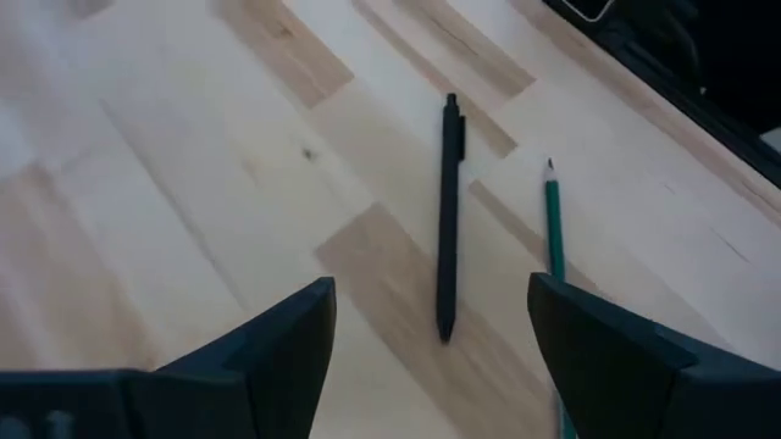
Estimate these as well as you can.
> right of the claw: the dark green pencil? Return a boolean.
true
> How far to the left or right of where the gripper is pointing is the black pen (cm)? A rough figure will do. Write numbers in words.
right by two centimetres
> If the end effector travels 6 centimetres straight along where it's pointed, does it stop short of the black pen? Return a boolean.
true
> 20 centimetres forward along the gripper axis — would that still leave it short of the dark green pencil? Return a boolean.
false
